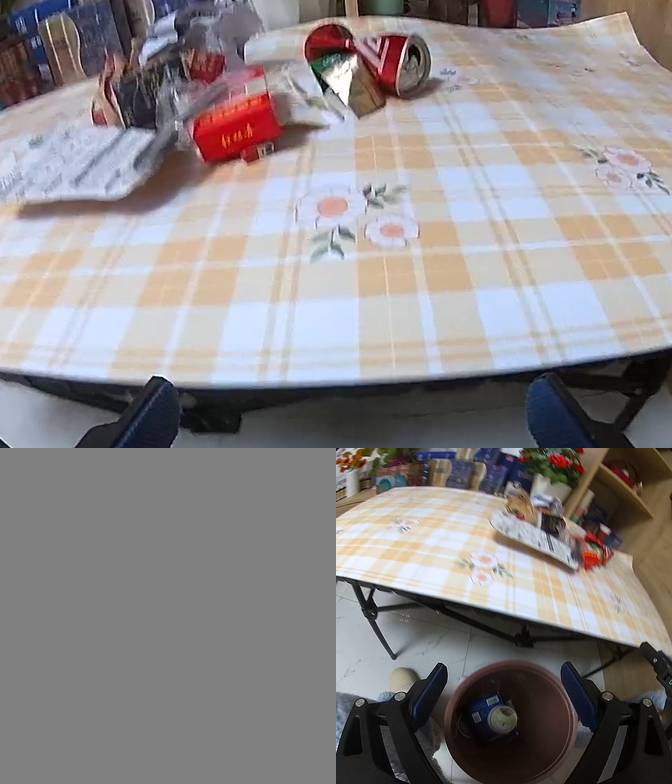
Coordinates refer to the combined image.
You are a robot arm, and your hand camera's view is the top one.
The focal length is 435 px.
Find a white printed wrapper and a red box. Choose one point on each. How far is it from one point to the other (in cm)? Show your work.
White printed wrapper: pixel (72, 169), depth ~ 25.6 cm
Red box: pixel (235, 129), depth ~ 26.8 cm
Difference in the image plane ~ 12.3 cm
Depth difference = 26.8 - 25.6 = 1.2 cm
Total distance = sqrt(difference in the image plane**2 + depth difference**2) = sqrt(12.3**2 + 1.2**2) = 12.4 cm
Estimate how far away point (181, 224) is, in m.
0.234
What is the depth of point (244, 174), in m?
0.271
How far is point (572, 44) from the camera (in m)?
0.520
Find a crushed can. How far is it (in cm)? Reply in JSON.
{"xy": [404, 66], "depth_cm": 32.0}
